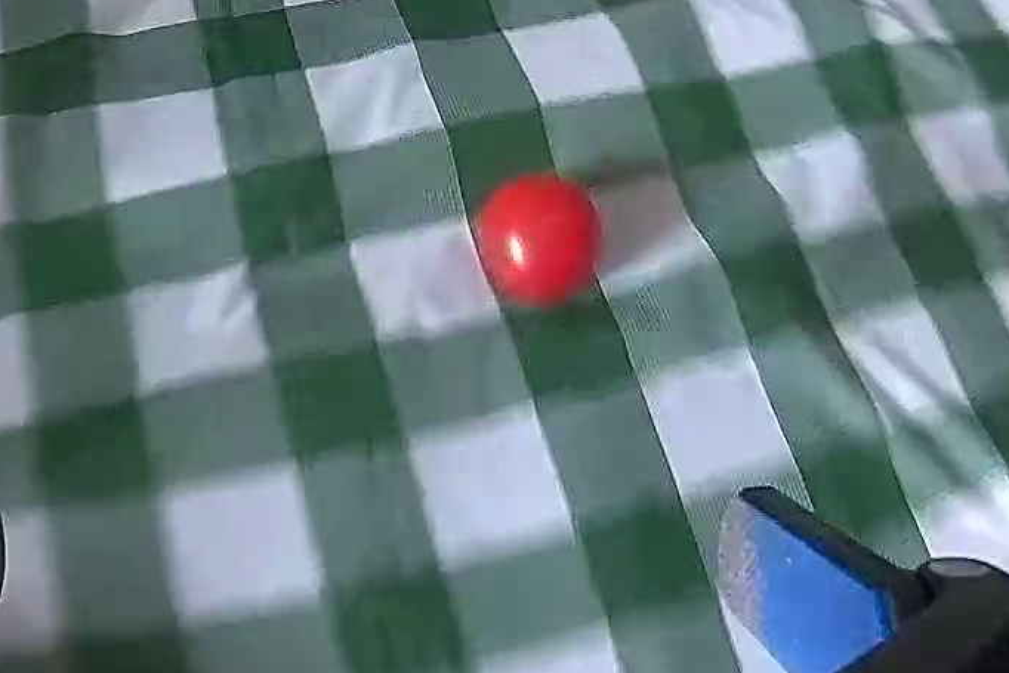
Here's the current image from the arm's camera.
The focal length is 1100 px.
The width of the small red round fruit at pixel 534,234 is 3.1 centimeters.
